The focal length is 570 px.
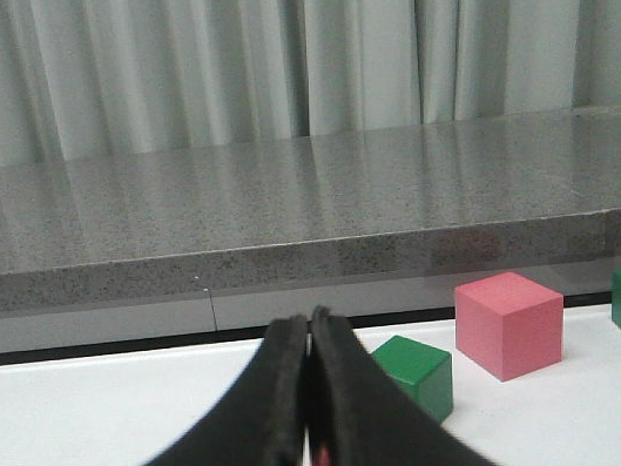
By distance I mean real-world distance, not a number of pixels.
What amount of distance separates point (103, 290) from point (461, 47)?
0.845 m

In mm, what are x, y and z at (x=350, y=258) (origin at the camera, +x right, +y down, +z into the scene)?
(38, 24, 543)

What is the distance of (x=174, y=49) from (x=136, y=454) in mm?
892

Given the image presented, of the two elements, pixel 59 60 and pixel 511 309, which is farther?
pixel 59 60

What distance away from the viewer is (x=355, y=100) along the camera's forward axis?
1167 mm

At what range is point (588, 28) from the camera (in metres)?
1.145

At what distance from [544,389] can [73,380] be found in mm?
409

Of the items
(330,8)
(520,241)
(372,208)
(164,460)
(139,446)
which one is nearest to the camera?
(164,460)

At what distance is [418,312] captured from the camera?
1.860ft

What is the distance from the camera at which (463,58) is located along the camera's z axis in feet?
3.646

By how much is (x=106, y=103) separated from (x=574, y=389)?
101.8 centimetres

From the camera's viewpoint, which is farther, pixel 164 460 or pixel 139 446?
pixel 139 446

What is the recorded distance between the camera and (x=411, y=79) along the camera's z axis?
1.120 m

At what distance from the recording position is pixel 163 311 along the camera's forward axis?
57.1 cm

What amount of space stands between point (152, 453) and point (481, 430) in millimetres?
238

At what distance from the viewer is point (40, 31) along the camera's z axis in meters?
1.075

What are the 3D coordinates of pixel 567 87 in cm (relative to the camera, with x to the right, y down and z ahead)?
(50.6, -28.7, 113.9)

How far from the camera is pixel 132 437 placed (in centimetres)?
45.0

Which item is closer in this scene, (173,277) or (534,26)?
(173,277)

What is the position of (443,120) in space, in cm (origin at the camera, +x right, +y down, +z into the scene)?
(26.5, -22.6, 115.1)

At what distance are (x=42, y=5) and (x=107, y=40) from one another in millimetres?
124

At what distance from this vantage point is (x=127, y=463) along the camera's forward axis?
0.422 meters

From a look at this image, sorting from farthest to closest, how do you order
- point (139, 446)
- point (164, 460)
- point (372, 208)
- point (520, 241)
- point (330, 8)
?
1. point (330, 8)
2. point (372, 208)
3. point (520, 241)
4. point (139, 446)
5. point (164, 460)
